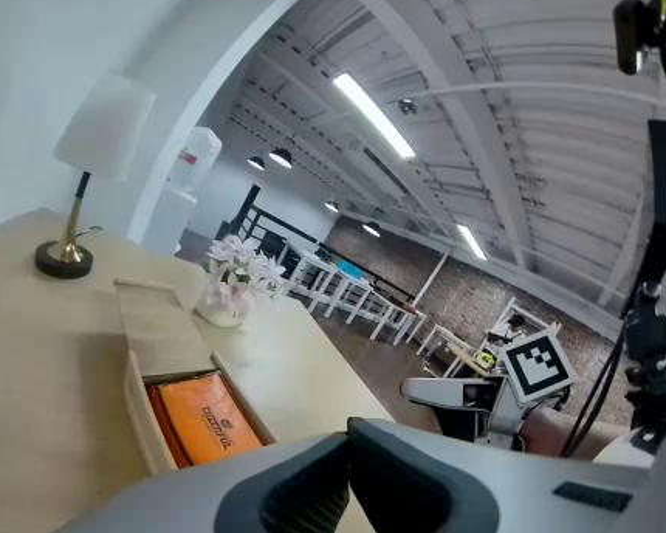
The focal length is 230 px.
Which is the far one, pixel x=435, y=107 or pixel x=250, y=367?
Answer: pixel x=435, y=107
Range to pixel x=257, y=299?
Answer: about 0.48 metres
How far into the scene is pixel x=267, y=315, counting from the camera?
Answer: about 0.70 metres
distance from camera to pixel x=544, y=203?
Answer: about 2.47 metres
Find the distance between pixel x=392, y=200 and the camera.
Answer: about 5.36 metres
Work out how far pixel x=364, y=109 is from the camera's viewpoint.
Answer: about 2.16 metres
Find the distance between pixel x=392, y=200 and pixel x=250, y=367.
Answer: about 5.46 metres
